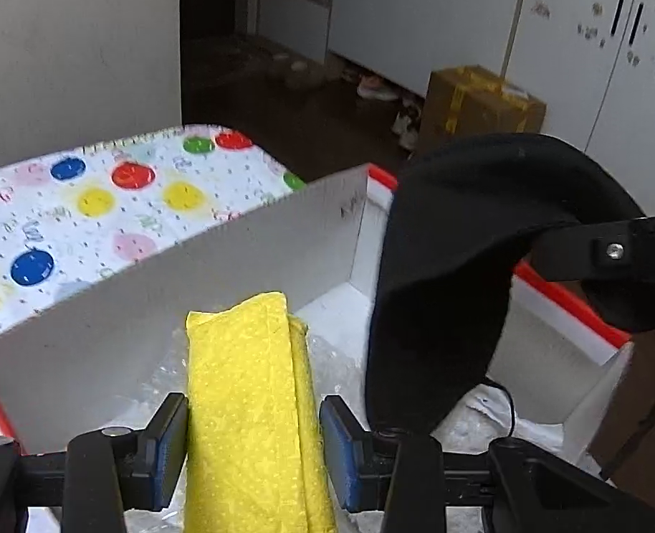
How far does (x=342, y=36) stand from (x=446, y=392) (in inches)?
94.70

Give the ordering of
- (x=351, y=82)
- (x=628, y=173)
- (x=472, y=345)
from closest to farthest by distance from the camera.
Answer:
1. (x=472, y=345)
2. (x=628, y=173)
3. (x=351, y=82)

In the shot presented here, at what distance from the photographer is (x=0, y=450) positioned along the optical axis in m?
0.080

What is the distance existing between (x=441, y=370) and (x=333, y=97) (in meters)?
2.352

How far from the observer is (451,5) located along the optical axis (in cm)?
183.5

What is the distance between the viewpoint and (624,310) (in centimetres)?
14.8

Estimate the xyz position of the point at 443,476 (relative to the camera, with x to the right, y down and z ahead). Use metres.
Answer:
(0.019, 0.033, 0.081)

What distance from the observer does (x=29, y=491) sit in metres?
0.078

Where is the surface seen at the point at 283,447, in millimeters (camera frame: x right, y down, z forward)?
(-10, 42, 121)

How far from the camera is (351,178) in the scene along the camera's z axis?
345 mm

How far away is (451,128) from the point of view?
1.744m

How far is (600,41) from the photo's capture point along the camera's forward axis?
1.445 m

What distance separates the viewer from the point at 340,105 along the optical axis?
237.6 centimetres

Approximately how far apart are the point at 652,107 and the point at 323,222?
5.015 feet

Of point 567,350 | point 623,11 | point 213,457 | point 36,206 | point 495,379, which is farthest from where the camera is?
point 623,11

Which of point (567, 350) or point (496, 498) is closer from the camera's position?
point (496, 498)

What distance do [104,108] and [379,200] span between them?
3.403 feet

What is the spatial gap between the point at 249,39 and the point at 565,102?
184.5 cm

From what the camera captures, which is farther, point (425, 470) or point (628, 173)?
point (628, 173)

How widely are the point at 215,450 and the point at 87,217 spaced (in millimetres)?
367

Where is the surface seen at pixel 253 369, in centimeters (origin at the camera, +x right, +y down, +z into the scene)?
(-1.9, 2.7, 13.9)

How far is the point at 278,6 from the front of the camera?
2.618 metres

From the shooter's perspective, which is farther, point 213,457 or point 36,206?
point 36,206
